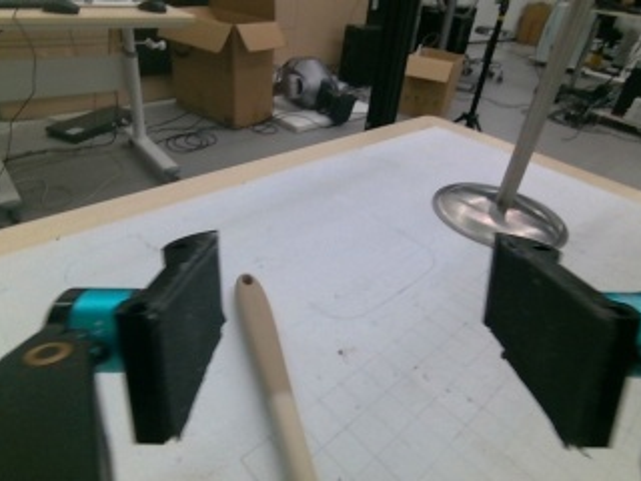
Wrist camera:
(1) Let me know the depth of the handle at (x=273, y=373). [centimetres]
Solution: ~27.2 cm
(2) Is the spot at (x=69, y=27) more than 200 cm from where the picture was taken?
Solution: Nope
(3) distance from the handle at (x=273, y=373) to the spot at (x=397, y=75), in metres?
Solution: ~1.402 m
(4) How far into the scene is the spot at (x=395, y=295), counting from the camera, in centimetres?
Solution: ~36.2 cm
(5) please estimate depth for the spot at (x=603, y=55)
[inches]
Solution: ~148.2 in
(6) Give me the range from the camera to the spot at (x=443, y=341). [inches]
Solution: ~12.8 in
